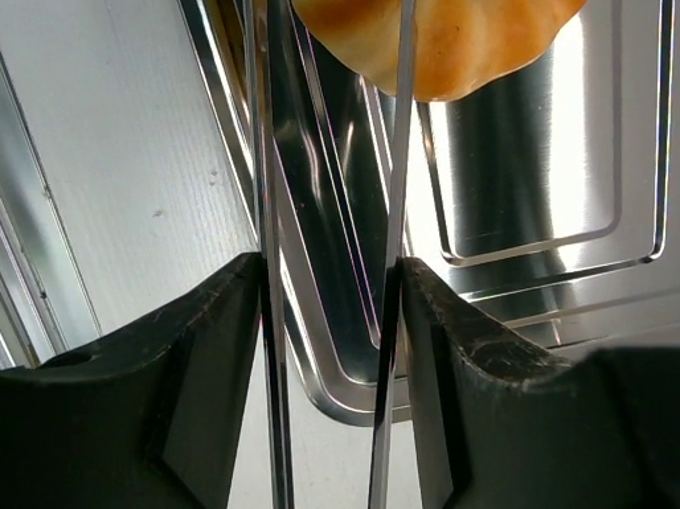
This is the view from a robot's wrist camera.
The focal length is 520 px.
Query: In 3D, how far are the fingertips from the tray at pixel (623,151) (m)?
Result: Around 0.167 m to the tray at pixel (623,151).
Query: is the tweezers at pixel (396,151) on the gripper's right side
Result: Yes.
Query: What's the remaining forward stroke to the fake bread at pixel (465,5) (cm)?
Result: The fake bread at pixel (465,5) is 8.1 cm ahead.
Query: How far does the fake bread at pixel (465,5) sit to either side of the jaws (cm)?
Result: Should be 4.4 cm right.
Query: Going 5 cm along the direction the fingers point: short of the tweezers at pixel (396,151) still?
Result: Yes.
